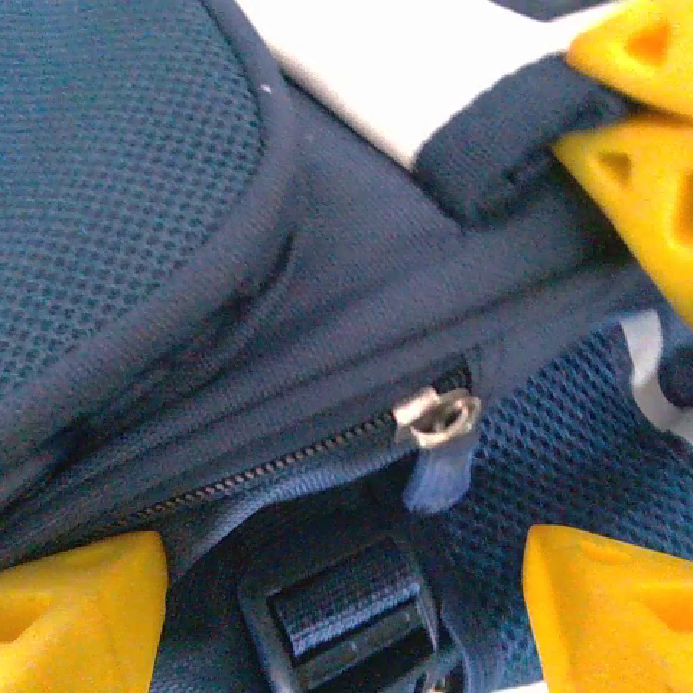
Q1. Which side of the frame, right or left, holds the bag seen at (169, 309)?
A1. Left

Q2. If someone accidentally deleted half the image and the part of the bag seen at (169, 309) vanished, which half went, left or right?
A2. Left

